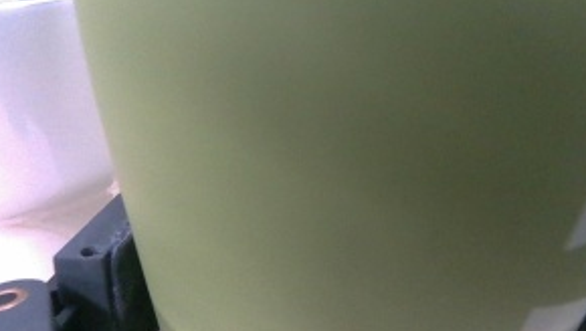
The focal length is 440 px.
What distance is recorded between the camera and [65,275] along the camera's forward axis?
0.224 feet

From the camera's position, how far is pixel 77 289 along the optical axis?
6.9 centimetres

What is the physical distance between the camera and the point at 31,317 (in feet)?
0.199

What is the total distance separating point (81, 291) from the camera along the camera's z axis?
0.226 feet
